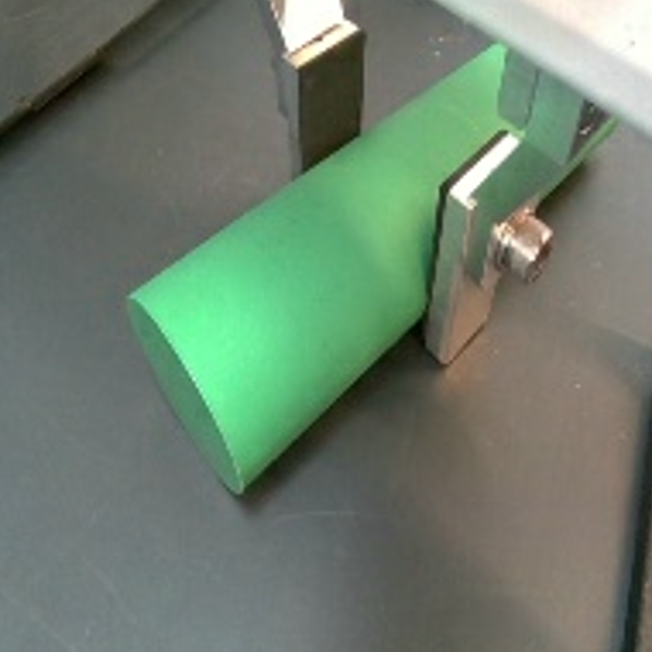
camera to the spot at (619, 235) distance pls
0.162 m.
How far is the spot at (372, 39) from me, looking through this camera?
Close to 0.228 m.
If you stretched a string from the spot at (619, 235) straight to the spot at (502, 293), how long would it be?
Close to 0.045 m.
